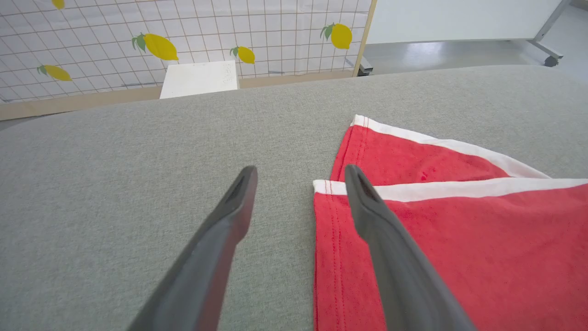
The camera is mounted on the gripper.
the garment at [460, 239] → the point at [58, 107] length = 1124 millimeters
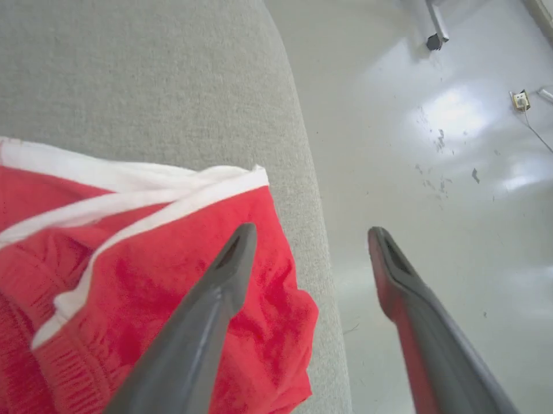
the point at [270, 388] → the garment at [104, 276] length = 90 millimeters
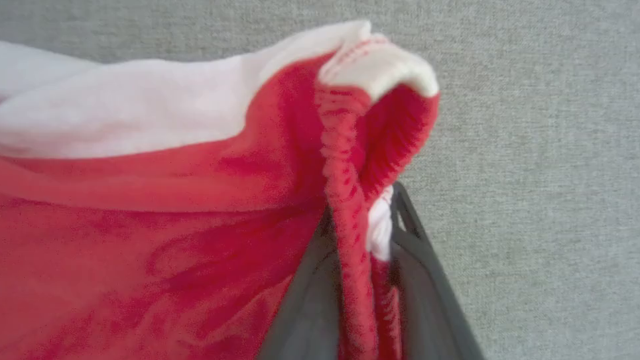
the point at [34, 131] → the garment at [132, 219] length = 37 millimeters
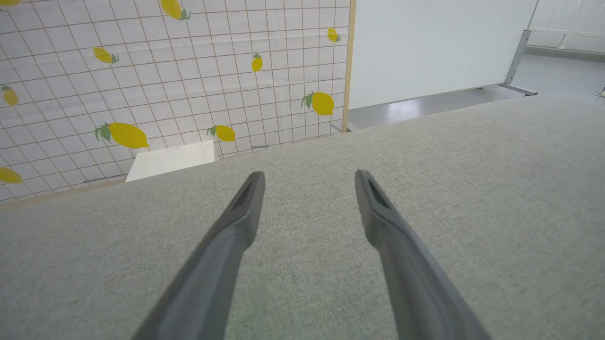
the white box at [169, 160] → the lemon-patterned wall at [165, 71] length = 234 millimeters
